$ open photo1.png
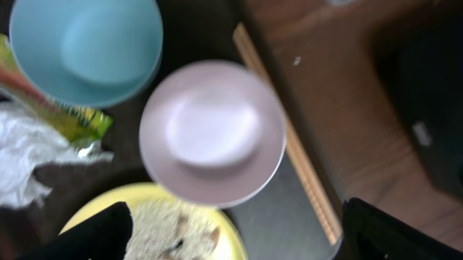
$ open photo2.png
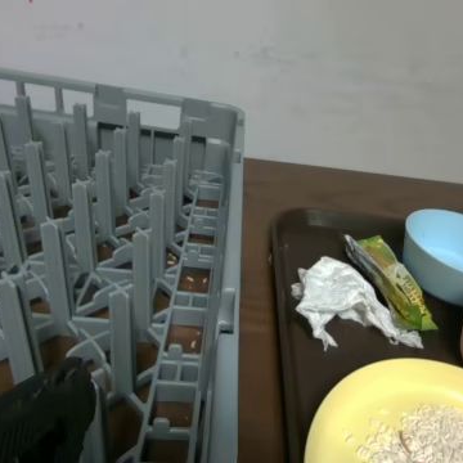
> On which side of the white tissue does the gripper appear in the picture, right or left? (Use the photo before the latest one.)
right
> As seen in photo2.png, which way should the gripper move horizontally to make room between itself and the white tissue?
left
